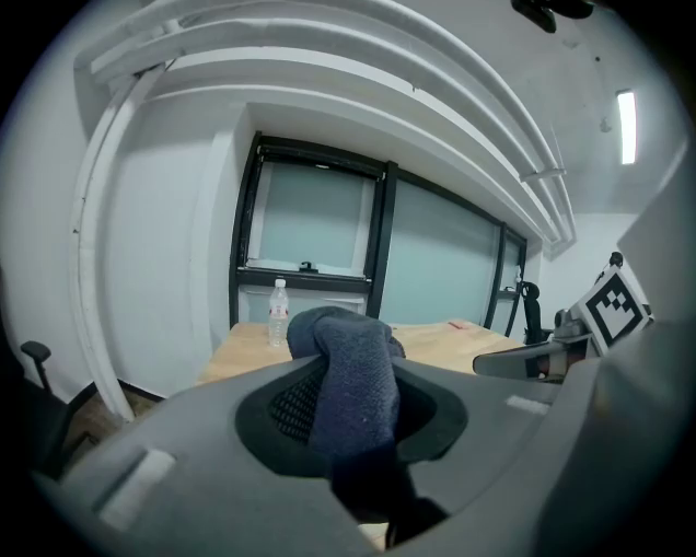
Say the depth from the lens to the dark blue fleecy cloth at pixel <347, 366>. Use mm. Looking through the camera, the dark blue fleecy cloth at pixel <347, 366> is about 79 millimetres away.
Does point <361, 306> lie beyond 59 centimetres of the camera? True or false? True
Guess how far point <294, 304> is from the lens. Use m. Point <294, 304> sits 1.071 metres from the camera.
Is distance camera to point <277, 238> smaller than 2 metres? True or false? True
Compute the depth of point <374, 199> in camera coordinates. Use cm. Seen from the camera, point <374, 199> lies at a depth of 110.3 centimetres.
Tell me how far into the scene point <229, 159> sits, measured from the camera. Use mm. The camera sees point <229, 159> at a depth of 575 millimetres.
